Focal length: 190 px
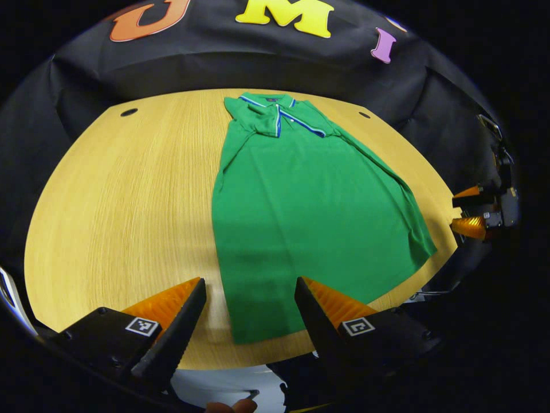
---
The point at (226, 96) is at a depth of 42.2 cm.
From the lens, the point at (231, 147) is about 25.9 cm away.
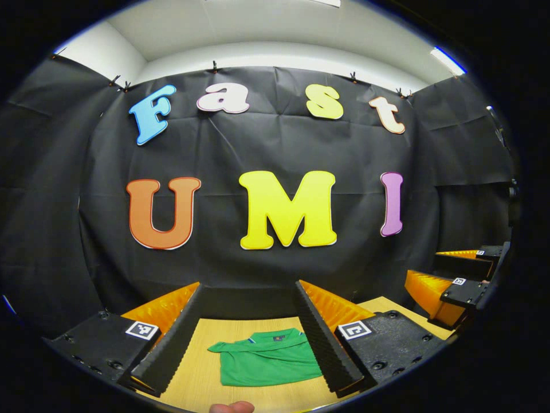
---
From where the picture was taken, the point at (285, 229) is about 59.7 cm away.
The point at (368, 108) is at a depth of 71.1 cm.
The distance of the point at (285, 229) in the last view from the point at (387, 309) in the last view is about 56.2 cm.
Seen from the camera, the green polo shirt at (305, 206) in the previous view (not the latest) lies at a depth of 21.7 cm.
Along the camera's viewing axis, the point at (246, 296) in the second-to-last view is 14.2 cm out.
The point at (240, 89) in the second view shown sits 65.8 cm from the camera.
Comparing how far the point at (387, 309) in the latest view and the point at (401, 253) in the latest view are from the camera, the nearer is the point at (387, 309) in the latest view.
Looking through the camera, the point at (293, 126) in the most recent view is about 66.2 cm away.
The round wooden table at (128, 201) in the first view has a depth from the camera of 17.0 cm.
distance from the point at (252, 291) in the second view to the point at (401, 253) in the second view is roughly 65.5 cm
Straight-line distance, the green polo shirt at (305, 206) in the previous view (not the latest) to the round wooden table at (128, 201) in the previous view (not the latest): 21.9 cm.
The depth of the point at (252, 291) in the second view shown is 56.0 cm.
